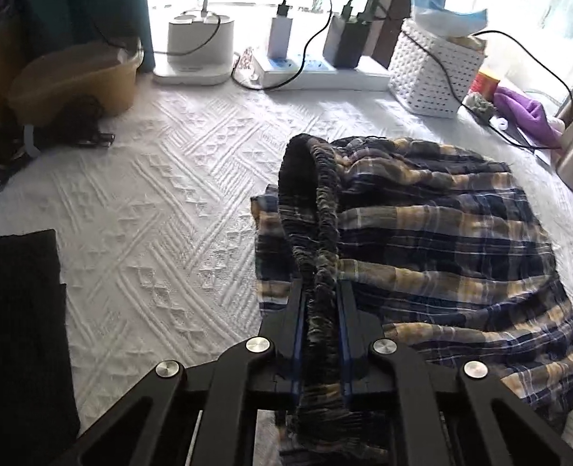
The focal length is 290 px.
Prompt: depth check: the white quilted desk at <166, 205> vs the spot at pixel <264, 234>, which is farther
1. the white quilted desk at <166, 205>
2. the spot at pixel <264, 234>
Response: 1

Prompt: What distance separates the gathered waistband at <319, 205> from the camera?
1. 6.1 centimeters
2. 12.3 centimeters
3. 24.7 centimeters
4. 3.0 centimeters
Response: 2

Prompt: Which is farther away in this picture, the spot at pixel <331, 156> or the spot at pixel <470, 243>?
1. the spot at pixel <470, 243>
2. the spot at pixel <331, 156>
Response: 1

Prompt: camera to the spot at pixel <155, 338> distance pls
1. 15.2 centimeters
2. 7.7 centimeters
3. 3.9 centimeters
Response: 1

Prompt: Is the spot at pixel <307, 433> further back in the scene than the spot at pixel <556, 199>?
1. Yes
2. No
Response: 2

